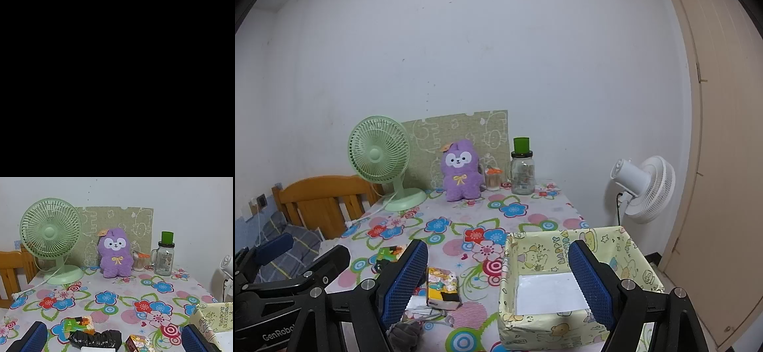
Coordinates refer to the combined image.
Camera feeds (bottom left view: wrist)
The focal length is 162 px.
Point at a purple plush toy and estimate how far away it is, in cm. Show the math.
Position in the image: (115, 256)
Endpoints: (100, 256), (131, 250)
Span in pixels = √((131 − 100)² + (256 − 250)²) = 32 px
Physical span ≈ 13.7 cm
Distance from the camera = focal length × physical span / span in pixels = 162 × 13.7 / 32 = 69.4 cm
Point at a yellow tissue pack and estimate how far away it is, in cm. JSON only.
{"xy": [142, 348], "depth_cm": 28.4}
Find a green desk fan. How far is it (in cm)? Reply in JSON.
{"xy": [51, 235], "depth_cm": 48.4}
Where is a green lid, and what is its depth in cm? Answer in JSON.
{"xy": [167, 238], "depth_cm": 62.7}
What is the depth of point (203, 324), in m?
0.258
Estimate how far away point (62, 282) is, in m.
0.608
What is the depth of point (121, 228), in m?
0.729
